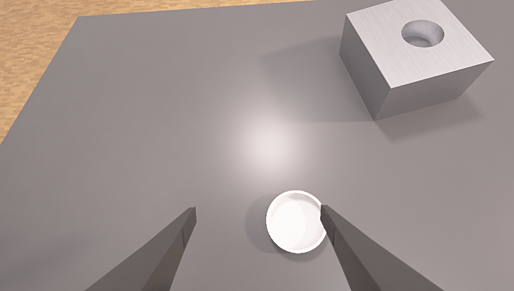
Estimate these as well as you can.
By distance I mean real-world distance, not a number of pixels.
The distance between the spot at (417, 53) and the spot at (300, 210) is 19.4 centimeters.
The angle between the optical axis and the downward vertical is 27 degrees.
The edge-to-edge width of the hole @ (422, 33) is 4.0 centimeters.
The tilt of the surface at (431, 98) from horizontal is 90 degrees.
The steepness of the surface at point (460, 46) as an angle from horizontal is 0 degrees.
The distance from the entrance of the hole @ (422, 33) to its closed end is 2.1 centimeters.
